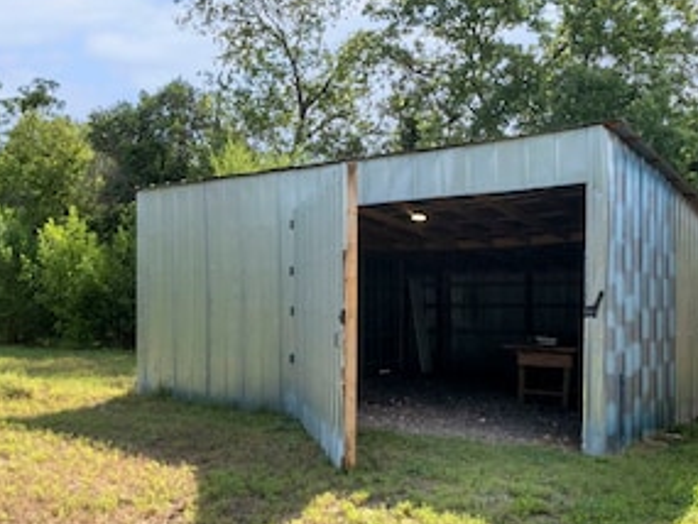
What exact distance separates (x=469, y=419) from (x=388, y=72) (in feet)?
48.3

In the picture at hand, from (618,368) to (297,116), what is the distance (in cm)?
1633

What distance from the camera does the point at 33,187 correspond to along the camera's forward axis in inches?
717

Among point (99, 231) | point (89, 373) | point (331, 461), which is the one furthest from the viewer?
point (99, 231)

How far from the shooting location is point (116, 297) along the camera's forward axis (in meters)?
13.9

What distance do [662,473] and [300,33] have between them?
17855 mm

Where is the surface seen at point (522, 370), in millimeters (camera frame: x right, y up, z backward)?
(1855, -1208, -8642)

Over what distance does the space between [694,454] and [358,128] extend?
16230 mm

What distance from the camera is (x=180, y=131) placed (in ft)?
60.9

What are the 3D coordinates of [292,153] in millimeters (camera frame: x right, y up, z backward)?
(-1507, 2738, -19381)

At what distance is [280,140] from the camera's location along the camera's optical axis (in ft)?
67.7

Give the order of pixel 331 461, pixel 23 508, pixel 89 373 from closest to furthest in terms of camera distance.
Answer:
pixel 23 508 < pixel 331 461 < pixel 89 373

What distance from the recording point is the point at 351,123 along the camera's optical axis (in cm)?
2115

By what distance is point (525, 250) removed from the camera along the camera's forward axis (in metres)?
11.0

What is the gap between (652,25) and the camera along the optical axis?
18829 millimetres

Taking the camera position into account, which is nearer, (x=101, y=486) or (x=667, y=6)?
(x=101, y=486)

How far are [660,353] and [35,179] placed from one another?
15.7 meters

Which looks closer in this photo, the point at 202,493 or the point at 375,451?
the point at 202,493

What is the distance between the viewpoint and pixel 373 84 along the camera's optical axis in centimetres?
2064

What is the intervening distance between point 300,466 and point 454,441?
4.86 feet

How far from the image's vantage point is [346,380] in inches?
190

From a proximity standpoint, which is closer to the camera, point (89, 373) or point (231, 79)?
point (89, 373)

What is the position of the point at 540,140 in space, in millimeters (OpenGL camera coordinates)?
(1366, 882, -5889)
